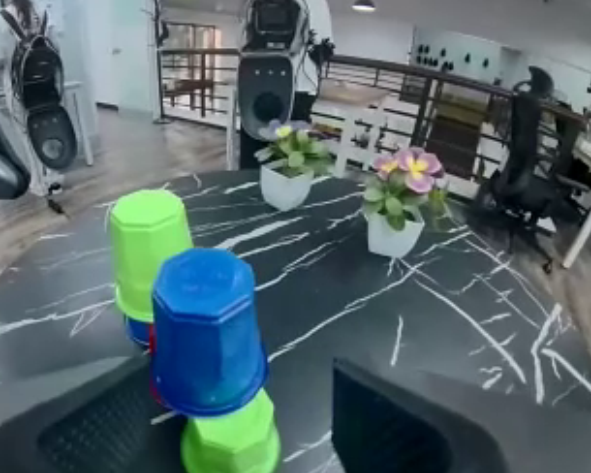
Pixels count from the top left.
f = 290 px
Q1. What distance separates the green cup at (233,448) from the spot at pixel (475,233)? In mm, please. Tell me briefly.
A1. Close to 546 mm.

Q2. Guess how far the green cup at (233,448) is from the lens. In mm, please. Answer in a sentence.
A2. That's 140 mm.

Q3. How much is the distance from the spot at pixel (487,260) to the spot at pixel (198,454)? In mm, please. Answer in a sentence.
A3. My estimate is 487 mm.

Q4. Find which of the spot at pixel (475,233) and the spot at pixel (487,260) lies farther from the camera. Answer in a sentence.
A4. The spot at pixel (475,233) sits farther back.

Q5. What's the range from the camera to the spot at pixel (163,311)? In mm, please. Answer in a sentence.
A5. That's 118 mm.

